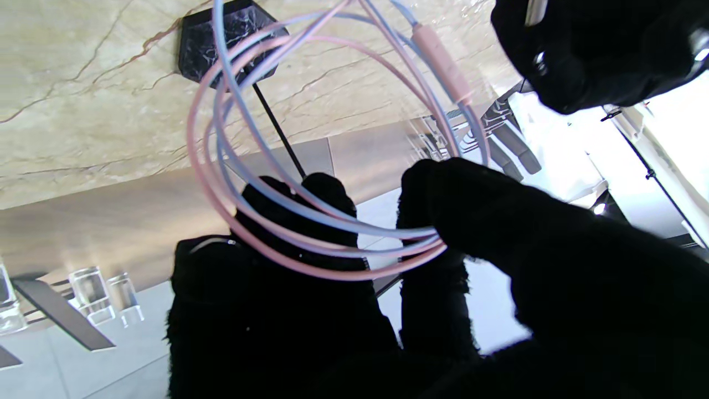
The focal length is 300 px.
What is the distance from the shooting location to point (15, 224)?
34.2cm

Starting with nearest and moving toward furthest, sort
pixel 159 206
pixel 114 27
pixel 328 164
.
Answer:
pixel 114 27, pixel 159 206, pixel 328 164

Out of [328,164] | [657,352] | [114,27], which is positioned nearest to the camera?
[657,352]

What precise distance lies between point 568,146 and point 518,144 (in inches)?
157.59

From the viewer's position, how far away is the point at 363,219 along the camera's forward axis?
62.8cm

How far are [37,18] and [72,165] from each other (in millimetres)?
179

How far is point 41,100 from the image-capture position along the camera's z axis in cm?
22.7

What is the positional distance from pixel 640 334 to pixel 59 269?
0.502 m

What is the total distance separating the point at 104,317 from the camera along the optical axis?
0.358 meters

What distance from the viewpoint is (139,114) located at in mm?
290

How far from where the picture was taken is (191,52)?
241 mm

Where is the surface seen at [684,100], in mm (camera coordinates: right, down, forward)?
(2972, -889, 2652)

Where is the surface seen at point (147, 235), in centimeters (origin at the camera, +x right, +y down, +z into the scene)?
(-28.3, 5.0, 41.2)

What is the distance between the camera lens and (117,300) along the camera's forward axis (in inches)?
14.64

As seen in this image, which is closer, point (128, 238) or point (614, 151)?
point (128, 238)

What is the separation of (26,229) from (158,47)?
29.7cm

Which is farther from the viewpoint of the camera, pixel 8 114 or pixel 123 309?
pixel 123 309

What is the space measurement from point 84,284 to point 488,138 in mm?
1155

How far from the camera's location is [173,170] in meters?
0.411

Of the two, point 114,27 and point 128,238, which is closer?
point 114,27

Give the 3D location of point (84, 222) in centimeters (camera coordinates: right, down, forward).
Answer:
(-34.1, 2.9, 37.8)

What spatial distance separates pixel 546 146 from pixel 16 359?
481.0 centimetres

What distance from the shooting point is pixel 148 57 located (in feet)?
0.791
